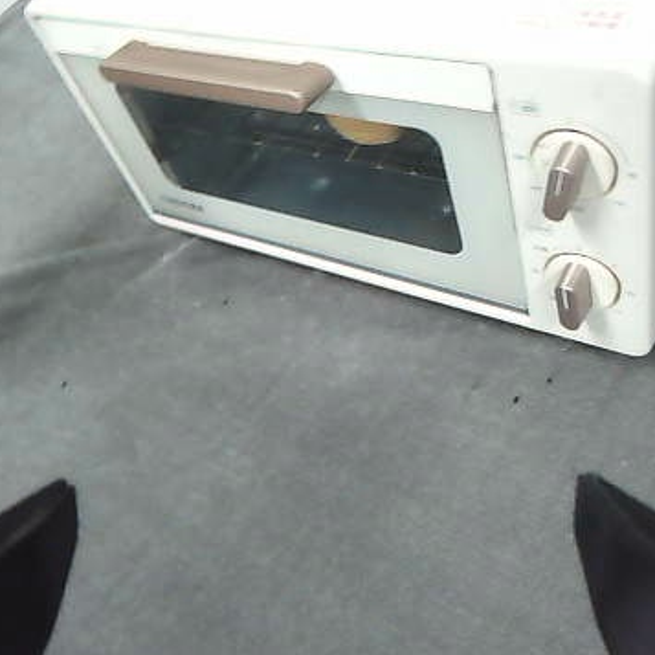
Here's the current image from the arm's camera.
> For the handle at 189,74, what's the left/right correction for the gripper? No need to be exact.
Approximately 3 inches left.
> quick one: wrist camera frame, up or down for the fingers to point at the handle at 189,74
Up, in its own frame.
> With 8 inches more along my pointing direction, would I still be short of the handle at 189,74? Yes or no?
yes
